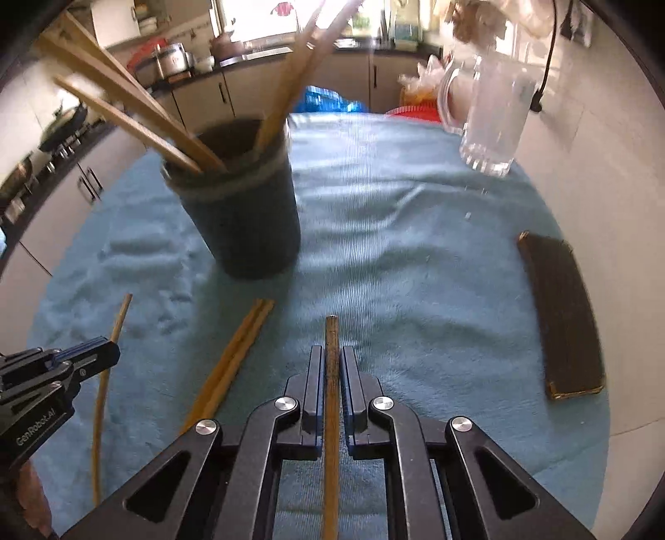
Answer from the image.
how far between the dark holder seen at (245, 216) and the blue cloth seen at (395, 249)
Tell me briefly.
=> About 11.9 cm.
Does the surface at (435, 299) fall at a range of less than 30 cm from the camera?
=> Yes
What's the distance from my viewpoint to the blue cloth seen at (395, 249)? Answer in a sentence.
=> That's 20.0 cm.
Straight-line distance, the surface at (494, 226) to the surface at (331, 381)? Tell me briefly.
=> About 22.0 cm.
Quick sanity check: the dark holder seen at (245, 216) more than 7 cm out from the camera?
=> Yes
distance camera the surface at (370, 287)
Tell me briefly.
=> About 18.3 cm from the camera.
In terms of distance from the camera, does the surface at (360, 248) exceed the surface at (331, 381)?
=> Yes
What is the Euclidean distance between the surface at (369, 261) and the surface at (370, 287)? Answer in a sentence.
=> That's roughly 2.3 cm.
